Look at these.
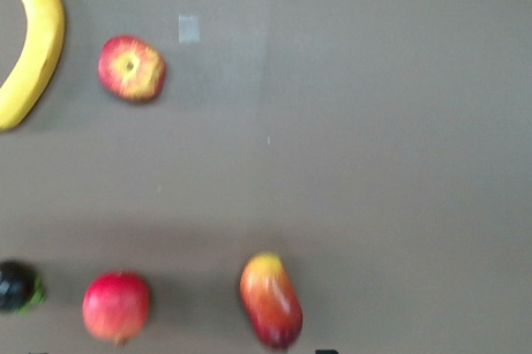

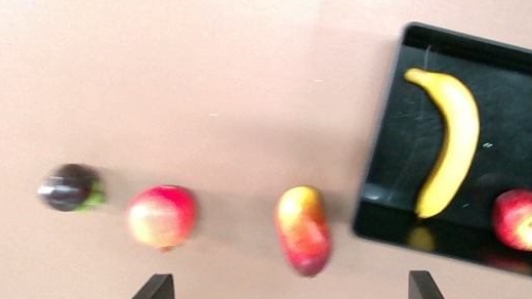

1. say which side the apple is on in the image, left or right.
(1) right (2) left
(1) right
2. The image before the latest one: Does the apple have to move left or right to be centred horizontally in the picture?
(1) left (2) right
(2) right
